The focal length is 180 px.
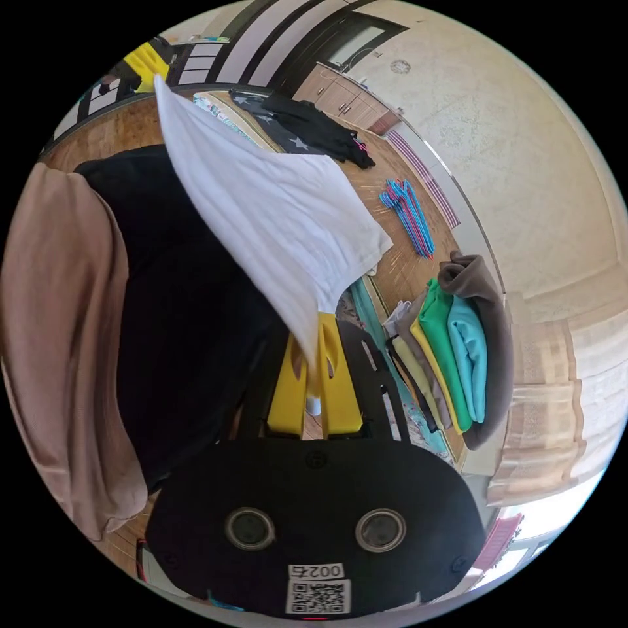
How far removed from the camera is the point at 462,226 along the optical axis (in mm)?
1455

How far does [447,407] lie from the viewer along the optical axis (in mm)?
332

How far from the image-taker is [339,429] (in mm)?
59

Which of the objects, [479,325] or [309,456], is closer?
[309,456]

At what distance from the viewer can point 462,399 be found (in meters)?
0.296

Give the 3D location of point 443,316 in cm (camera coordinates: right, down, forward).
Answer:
(22.8, -0.2, 28.1)

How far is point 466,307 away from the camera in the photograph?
0.256 m

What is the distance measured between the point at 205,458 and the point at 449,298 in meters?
0.415

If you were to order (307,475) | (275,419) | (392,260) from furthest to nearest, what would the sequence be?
(392,260) > (275,419) > (307,475)

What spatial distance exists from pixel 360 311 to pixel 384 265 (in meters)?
0.159

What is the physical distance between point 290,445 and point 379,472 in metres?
0.028

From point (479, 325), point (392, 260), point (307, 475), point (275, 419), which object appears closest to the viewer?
point (307, 475)

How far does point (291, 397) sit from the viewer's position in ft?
0.225

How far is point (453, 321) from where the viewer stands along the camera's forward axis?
0.250 meters

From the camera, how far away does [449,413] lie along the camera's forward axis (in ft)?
1.103

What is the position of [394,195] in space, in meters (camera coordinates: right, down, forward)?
(0.296, -0.462, 0.571)

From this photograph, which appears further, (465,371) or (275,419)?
(465,371)

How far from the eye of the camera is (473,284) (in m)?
0.199

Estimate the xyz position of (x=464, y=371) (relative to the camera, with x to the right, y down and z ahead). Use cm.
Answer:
(27.8, 9.9, 26.8)

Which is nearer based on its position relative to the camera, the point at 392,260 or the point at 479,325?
the point at 479,325

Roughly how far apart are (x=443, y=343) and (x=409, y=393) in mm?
274

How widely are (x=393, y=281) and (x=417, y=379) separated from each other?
0.906ft

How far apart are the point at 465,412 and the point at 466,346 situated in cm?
19.4
